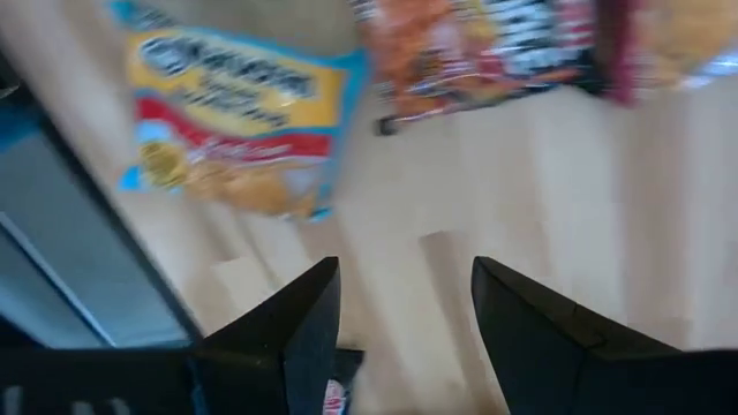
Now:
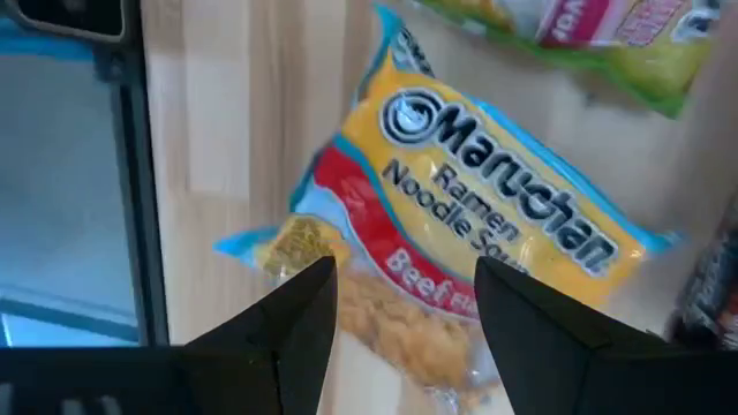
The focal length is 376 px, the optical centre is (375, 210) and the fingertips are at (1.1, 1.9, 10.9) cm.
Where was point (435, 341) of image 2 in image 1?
[261, 182]
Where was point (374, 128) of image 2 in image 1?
[150, 74]
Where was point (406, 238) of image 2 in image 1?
[208, 128]
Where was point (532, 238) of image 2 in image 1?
[269, 92]
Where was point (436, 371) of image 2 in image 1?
[275, 202]
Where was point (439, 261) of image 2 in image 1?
[234, 133]
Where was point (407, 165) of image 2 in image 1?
[184, 85]
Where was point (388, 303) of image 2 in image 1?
[223, 172]
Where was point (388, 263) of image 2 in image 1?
[207, 148]
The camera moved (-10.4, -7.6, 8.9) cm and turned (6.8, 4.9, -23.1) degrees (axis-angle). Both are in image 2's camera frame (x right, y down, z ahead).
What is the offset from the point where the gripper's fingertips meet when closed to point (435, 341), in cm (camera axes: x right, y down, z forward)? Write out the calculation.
In image 1: (261, 182)
Lens distortion: small
With the camera's turn undone = (261, 182) rotated by (-6.8, -4.9, 23.1) degrees = (239, 176)
Disparity in x = 239 − 435 = -196 px
Pixels from centre = 239 − 375 = -136 px
Depth = (focal length × move right − pixels from centre × move ahead) ÷ disparity = (376 × (-10.4) − (-136) × 8.9) ÷ (-196) = (-3910.4 − (-1210.4)) ÷ (-196) = -2700 ÷ (-196) = 13.8 cm
Right of the camera = (x − centre x) × depth ÷ focal length = (435 − 375) × 13.8 ÷ 376 = 2.2 cm
Down from the camera = (y − centre y) × depth ÷ focal length = (341 − 210) × 13.8 ÷ 376 = 4.8 cm
From the fingertips = (right, down, depth) − fingertips = (2.2, 4.8, 13.8) − (1.1, 1.9, 10.9) = (1.1, 2.9, 2.9) cm
Is that point where the fingertips would close? no
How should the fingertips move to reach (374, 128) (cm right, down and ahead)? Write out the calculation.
In image 1: (150, 74)
Lens distortion: small
With the camera's turn undone = (150, 74) rotated by (-6.8, -4.9, 23.1) degrees = (182, 34)
Disparity in x = 182 − 374 = -192 px
Pixels from centre = 182 − 375 = -193 px
Depth = (focal length × move right − pixels from centre × move ahead) ÷ disparity = (376 × (-10.4) − (-193) × 8.9) ÷ (-192) = (-3910.4 − (-1717.7)) ÷ (-192) = -2192.7 ÷ (-192) = 11.4 cm
Right of the camera = (x − centre x) × depth ÷ focal length = (374 − 375) × 11.4 ÷ 376 = 0.0 cm
Down from the camera = (y − centre y) × depth ÷ focal length = (128 − 210) × 11.4 ÷ 376 = -2.5 cm
From the fingertips = (right, down, depth) − fingertips = (0.0, -2.5, 11.4) − (1.1, 1.9, 10.9) = (-1.1, -4.4, 0.5) cm
Is that point where the fingertips would close? no
